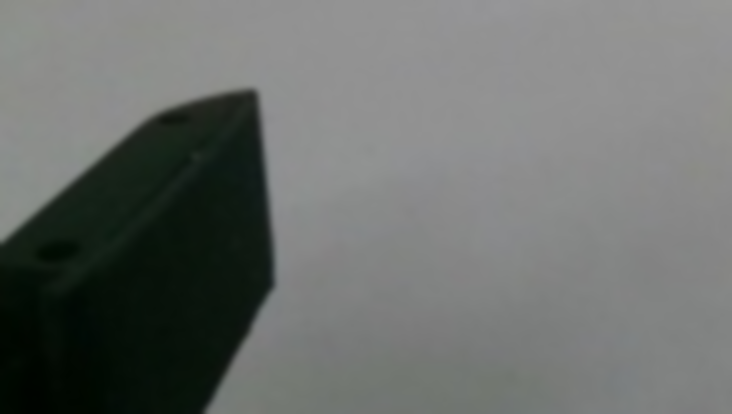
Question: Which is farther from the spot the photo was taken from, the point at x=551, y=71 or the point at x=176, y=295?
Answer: The point at x=551, y=71

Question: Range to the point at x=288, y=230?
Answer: 16.7cm

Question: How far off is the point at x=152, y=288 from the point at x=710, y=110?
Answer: 13.8cm

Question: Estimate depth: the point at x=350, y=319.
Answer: 15.7cm

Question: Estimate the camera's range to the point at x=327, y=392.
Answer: 15.0cm

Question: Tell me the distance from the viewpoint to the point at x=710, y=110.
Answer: 17.8cm

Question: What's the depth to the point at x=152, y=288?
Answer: 8.3cm

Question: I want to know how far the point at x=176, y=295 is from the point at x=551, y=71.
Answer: 12.2cm

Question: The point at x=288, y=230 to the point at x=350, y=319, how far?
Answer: 2.2cm

